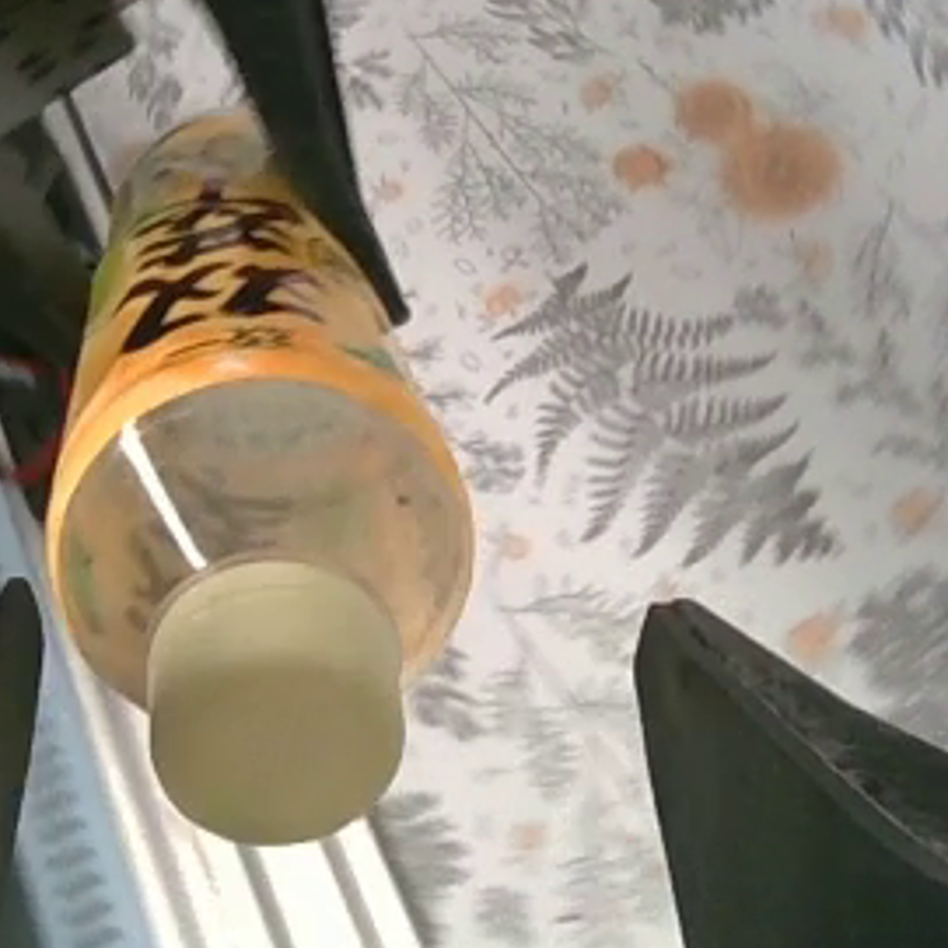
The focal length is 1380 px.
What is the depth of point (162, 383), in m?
0.182
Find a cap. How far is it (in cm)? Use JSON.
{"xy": [271, 676], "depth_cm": 15.3}
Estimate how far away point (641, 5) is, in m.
0.608
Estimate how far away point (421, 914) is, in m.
0.477
